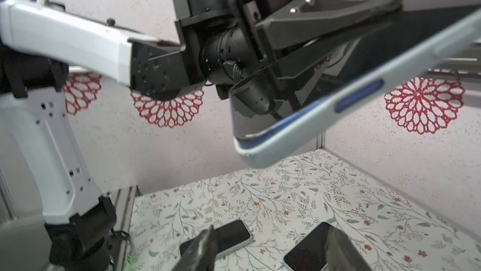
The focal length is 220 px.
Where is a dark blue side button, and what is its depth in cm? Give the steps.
Location: (374, 86)
Opposite edges: (334, 109), (383, 81)
Span in the image = sqrt((383 - 334)^2 + (109 - 81)^2) = 56 px
Real span ≈ 2.1 cm
Depth = focal length * real span / span in the image = 220 * 2.1 / 56 = 8.2 cm
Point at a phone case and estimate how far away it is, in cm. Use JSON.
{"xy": [262, 152], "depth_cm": 8.3}
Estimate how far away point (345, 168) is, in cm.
78.2
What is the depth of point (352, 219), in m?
0.550
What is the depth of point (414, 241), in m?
0.482
